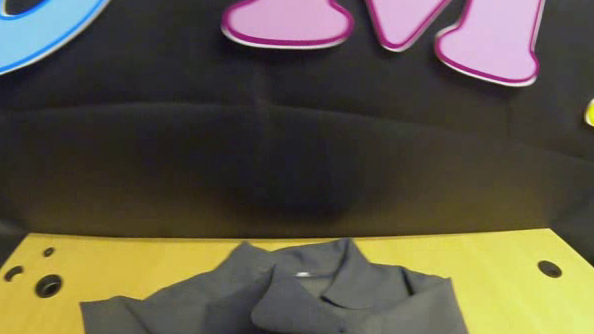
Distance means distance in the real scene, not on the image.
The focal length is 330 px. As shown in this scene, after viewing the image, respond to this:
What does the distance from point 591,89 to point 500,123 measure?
6.90 inches

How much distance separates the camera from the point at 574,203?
0.47 m

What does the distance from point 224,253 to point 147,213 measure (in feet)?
0.43

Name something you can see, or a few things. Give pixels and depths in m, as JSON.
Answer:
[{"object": "wooden tabletop", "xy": [589, 330], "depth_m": 0.263}]

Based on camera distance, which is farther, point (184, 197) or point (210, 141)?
point (184, 197)

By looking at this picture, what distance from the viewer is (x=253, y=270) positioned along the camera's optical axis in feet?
1.31

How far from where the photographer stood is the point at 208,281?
37.7cm

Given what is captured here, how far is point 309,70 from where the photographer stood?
12.02 inches

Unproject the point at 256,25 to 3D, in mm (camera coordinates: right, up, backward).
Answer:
(-42, 151, -272)

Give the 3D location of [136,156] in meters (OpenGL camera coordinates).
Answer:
(-0.192, 0.022, -0.350)

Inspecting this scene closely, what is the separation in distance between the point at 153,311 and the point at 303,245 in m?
0.24

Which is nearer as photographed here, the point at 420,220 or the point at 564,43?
the point at 564,43

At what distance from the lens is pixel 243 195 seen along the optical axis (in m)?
0.41

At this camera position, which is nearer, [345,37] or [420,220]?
[345,37]

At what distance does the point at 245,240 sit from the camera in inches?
18.49

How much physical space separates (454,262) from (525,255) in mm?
165

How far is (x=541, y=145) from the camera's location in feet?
1.21

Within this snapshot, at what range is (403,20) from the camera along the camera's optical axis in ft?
0.89
